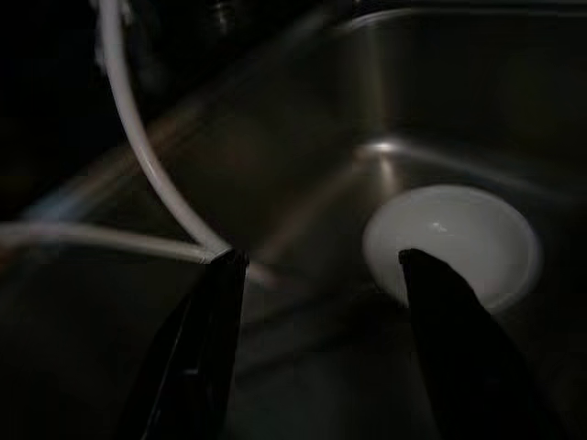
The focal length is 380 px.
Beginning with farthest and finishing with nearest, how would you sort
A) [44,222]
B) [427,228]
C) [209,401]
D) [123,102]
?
1. [427,228]
2. [44,222]
3. [123,102]
4. [209,401]

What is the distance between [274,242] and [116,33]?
0.924 ft

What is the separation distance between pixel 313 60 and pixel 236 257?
0.342m

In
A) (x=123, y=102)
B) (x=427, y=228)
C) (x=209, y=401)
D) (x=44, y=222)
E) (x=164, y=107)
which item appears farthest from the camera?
(x=427, y=228)

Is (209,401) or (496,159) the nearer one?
(209,401)

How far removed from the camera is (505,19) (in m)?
0.336

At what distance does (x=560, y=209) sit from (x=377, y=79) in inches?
9.61

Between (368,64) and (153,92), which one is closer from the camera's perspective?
(153,92)

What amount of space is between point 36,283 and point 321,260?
0.875 feet

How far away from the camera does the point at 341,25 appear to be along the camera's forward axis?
396mm

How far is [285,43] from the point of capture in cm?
37.3

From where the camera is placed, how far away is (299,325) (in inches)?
15.17

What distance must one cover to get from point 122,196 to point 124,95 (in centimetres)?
12.3

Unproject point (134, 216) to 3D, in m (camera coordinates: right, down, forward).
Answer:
(-0.135, -0.003, 0.308)

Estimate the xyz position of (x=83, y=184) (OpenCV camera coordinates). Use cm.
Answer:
(-16.6, -2.8, 28.7)

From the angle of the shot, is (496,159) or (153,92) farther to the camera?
(496,159)

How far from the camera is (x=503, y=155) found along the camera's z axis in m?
0.424

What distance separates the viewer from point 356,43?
406mm

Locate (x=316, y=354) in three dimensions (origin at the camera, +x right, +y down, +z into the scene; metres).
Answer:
(0.018, 0.130, 0.364)

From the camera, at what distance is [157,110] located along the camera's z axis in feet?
1.027

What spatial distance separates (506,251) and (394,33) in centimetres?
25.4

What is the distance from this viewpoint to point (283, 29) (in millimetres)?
376

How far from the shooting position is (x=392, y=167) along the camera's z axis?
0.472 m
